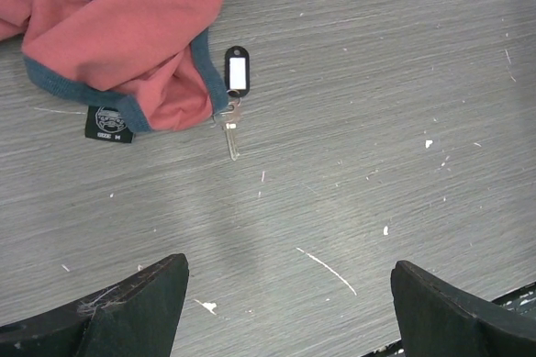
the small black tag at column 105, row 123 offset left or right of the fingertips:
Left 15.6cm
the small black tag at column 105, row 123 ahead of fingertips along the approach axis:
16.9cm
